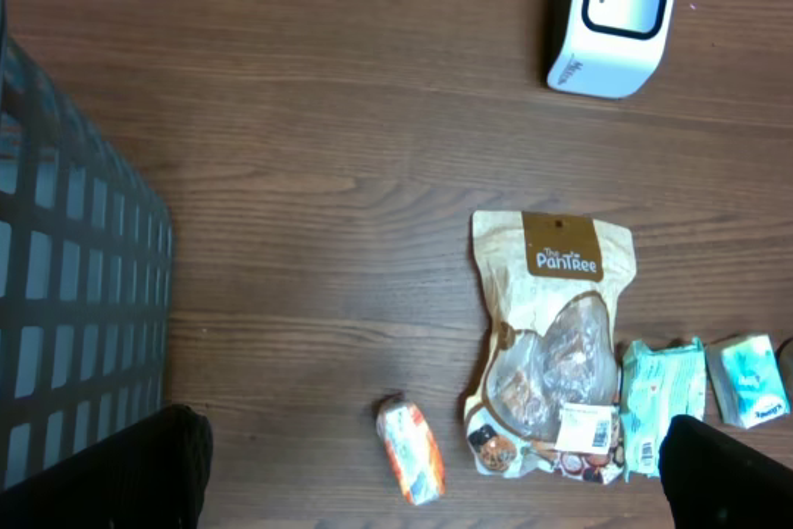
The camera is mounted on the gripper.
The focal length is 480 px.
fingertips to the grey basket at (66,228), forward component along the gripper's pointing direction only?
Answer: 11.4 centimeters
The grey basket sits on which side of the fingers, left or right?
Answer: left
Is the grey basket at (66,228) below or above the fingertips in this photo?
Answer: above
